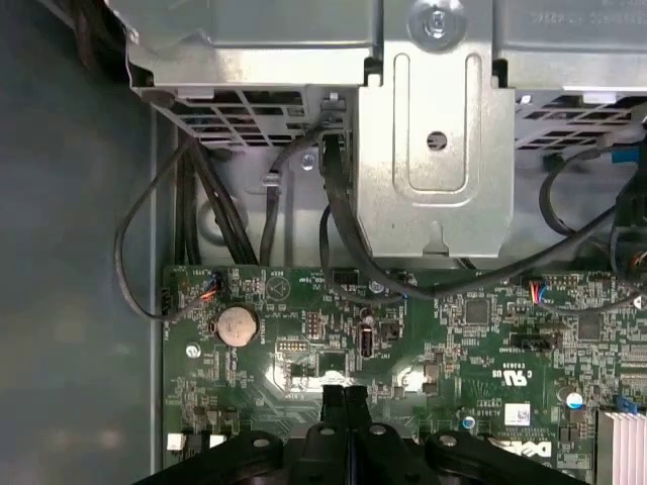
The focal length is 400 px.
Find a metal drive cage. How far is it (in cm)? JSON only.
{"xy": [435, 151], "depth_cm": 12.3}
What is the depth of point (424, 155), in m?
0.123
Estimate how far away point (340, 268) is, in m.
0.206
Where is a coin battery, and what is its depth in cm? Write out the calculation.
Location: (238, 325)
Edge pixels: (222, 340), (251, 312)
Size in pixels = sqrt((251 - 222)^2 + (340 - 312)^2) = 40 px
True size ≈ 2.0 cm
Depth = focal length * true size / size in pixels = 400 * 2.0 / 40 = 20.0 cm
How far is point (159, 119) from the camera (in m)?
0.200
